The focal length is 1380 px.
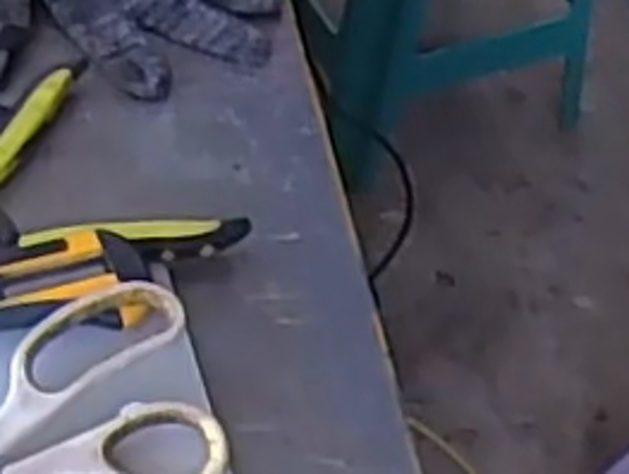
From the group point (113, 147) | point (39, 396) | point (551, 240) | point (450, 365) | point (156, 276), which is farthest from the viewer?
point (551, 240)

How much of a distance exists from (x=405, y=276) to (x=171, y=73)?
0.954 metres

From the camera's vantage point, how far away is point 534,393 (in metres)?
1.524

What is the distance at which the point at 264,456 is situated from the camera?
1.778 ft

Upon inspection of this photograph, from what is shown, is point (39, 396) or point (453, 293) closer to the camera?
point (39, 396)

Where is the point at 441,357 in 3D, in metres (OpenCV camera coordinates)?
(0.136, 0.130, 1.530)

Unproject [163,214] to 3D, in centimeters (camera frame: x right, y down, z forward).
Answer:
(-6.7, -1.0, 61.4)

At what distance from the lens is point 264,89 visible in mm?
688

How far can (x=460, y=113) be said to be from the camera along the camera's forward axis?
1860 mm

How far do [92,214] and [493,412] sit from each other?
954 millimetres

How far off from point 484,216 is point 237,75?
3.443ft

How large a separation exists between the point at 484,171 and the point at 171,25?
1.122 metres

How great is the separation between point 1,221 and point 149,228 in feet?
0.212

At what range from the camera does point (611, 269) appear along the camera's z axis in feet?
5.507

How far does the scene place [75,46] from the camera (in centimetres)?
68.1

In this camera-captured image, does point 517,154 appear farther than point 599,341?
Yes

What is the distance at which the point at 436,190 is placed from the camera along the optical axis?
5.698ft

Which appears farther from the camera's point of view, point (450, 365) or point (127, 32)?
point (450, 365)

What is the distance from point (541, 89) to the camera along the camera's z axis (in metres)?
1.915

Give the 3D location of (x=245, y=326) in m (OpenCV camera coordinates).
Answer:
(-0.029, 0.038, 0.584)

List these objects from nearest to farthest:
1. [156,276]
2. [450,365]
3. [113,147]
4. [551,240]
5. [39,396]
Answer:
[39,396]
[156,276]
[113,147]
[450,365]
[551,240]

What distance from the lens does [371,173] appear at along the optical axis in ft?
5.228

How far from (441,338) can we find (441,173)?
0.299 meters
